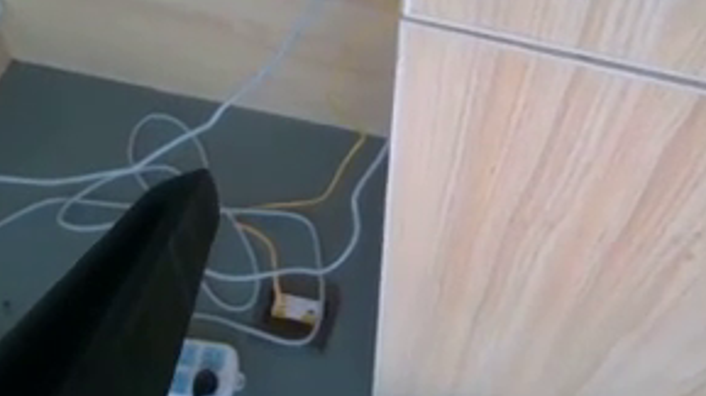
**Question:** How far away does the surface at (675,350) sit from the point where this was shot? Round it. Spell it out.
**Answer:** sixty-five centimetres

**Question:** Find the distance between the surface at (138,1) and the camera. Round it. Spell it out.
**Answer:** one hundred twelve centimetres

**Question:** dist the surface at (675,350) to the surface at (328,272)? Round it. Spell it out.
**Answer:** fifty-six centimetres

**Question:** farther from camera: the surface at (67,172) or the surface at (695,25)?
**Answer:** the surface at (67,172)

**Question:** Estimate how far from the lens the surface at (291,314) is. Round it. Spell it out.
**Answer:** one hundred nine centimetres

**Question:** camera to the surface at (335,306) distance pls
Round it. Spell it out.
**Answer:** one hundred ten centimetres

